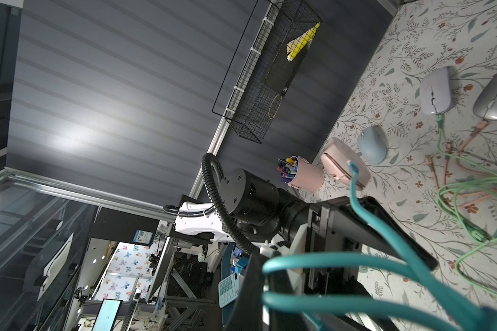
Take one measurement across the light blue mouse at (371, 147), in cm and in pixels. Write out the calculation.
Physical size ≈ 9.9 cm
Edges: (365, 129), (378, 163)
Size in pixels = sqrt((378 - 365)^2 + (163 - 129)^2) = 36 px
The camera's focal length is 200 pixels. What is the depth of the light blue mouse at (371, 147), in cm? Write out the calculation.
Depth = focal length * physical size / size in pixels = 200 * 9.9 / 36 = 55.0 cm
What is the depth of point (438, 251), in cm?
36.8
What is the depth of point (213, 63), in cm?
63.5
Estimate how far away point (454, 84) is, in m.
0.437
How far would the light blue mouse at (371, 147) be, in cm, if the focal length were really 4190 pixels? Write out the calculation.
Depth = focal length * physical size / size in pixels = 4190 * 9.9 / 36 = 1152.2 cm
